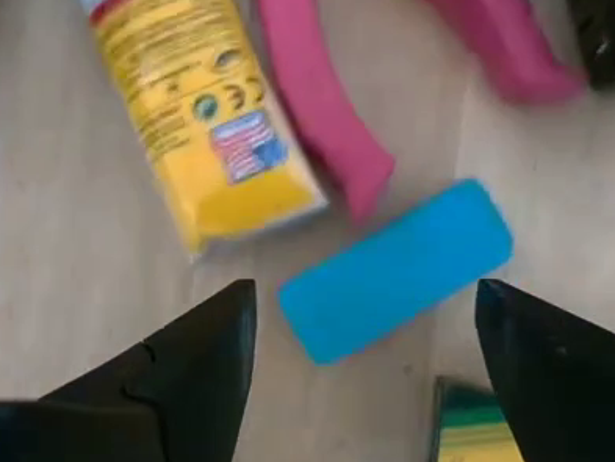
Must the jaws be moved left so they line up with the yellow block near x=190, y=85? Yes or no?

yes

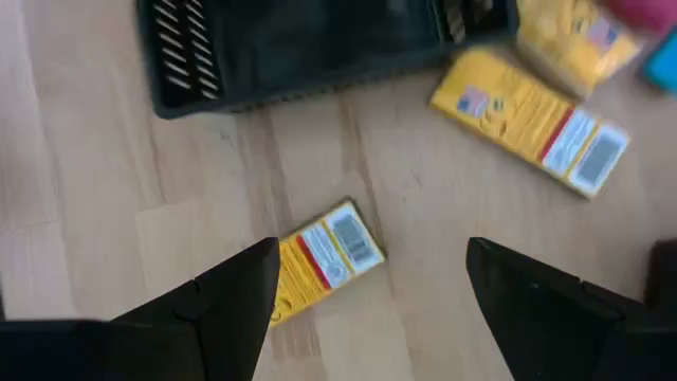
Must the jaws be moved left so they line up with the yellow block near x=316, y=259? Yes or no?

yes

